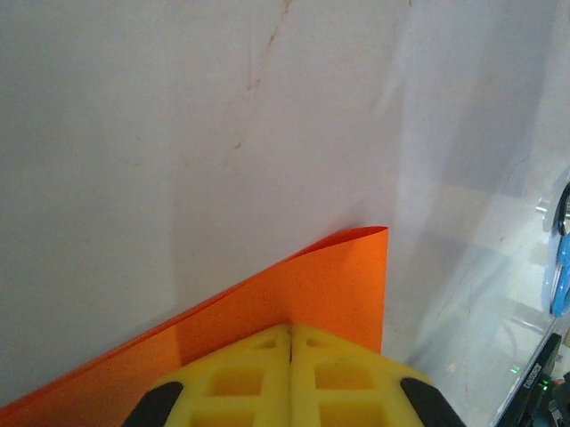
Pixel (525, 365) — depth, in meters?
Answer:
0.394 m
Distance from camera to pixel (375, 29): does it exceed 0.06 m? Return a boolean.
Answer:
true
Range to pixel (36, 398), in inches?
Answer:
2.2 in
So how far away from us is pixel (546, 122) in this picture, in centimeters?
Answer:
20.4 cm
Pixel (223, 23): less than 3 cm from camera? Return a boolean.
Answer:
false
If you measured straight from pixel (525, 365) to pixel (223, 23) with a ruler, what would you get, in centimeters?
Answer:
48.3 cm
